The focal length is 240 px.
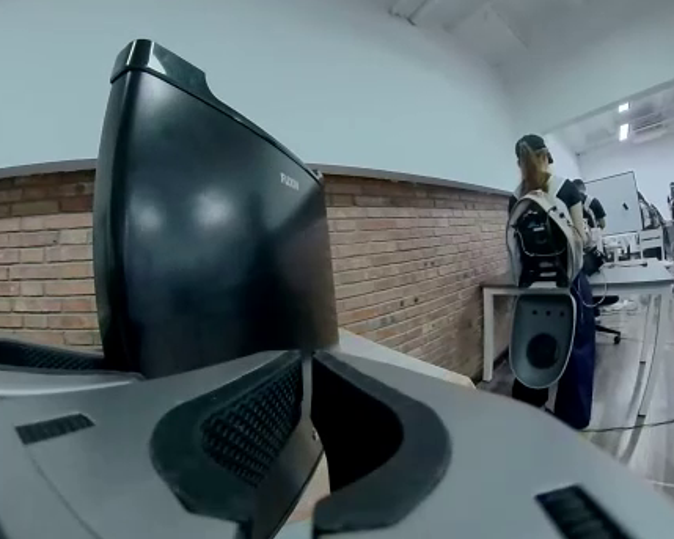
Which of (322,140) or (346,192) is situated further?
(346,192)

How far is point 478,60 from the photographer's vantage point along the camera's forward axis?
1.762 meters

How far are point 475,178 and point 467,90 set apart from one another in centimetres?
84.3

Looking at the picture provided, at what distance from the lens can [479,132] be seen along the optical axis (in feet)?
5.101

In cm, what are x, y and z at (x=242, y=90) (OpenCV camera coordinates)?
(-34.6, -67.6, 70.4)

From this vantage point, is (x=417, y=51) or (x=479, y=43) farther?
(x=479, y=43)

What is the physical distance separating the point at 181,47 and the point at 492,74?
9.813 feet

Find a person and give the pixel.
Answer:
(534, 170)

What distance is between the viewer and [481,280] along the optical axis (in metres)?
1.644

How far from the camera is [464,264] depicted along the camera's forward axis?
152.8cm

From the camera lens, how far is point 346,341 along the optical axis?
2.809 feet

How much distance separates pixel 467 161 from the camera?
1.424 m

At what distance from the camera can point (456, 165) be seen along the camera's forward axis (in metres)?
1.350

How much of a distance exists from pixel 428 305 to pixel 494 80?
2.559 meters

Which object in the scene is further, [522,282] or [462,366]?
[462,366]

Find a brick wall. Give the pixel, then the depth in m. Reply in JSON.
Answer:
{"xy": [409, 275], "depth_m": 1.261}

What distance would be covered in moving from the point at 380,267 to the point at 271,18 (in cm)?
135.1

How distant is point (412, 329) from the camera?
1.272 m

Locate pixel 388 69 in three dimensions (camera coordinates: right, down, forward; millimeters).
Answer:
(334, -1131, 1091)
